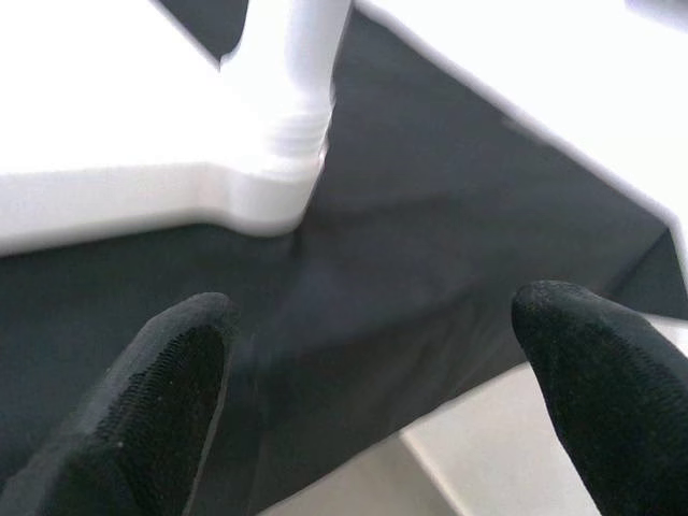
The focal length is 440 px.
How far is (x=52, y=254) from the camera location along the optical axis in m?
0.165

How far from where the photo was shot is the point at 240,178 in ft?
0.628

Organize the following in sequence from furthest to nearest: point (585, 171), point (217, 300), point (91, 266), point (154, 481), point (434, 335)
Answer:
point (585, 171) > point (434, 335) > point (91, 266) > point (217, 300) > point (154, 481)

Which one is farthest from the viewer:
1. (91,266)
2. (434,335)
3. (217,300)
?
(434,335)

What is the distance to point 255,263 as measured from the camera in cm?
20.2

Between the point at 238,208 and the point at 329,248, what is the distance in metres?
0.054

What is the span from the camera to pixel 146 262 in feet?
0.586

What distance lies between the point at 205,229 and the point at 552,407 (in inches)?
6.45

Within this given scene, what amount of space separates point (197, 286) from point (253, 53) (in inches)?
3.81

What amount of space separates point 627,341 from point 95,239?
182mm

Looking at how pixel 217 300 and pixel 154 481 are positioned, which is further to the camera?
pixel 217 300

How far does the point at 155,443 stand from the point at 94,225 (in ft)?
0.443

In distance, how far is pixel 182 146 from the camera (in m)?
0.188

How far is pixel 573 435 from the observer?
3.04 inches

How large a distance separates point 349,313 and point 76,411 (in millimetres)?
148

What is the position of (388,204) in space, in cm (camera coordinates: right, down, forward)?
(2.7, -3.3, 28.0)

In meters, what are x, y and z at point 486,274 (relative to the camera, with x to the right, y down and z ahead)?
(0.084, 0.011, 0.263)

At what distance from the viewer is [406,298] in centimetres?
22.5

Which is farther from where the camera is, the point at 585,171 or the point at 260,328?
the point at 585,171

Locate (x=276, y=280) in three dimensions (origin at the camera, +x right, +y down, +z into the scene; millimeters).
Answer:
(-32, 11, 200)

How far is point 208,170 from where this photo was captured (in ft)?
0.607

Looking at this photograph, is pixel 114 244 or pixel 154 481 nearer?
pixel 154 481

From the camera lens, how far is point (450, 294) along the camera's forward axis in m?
0.241
